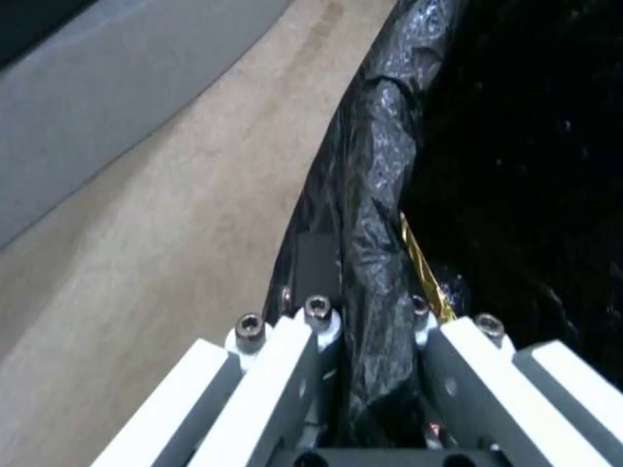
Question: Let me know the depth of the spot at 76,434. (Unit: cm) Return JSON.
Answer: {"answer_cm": 37.9}

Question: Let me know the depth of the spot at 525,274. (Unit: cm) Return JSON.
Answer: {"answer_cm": 23.1}

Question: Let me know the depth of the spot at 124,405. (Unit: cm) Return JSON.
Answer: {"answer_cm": 39.9}

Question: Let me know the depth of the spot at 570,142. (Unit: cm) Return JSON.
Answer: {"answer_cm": 18.8}

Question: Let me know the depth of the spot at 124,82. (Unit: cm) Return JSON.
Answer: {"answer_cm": 49.6}

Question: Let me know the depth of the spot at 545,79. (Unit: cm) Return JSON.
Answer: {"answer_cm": 18.0}

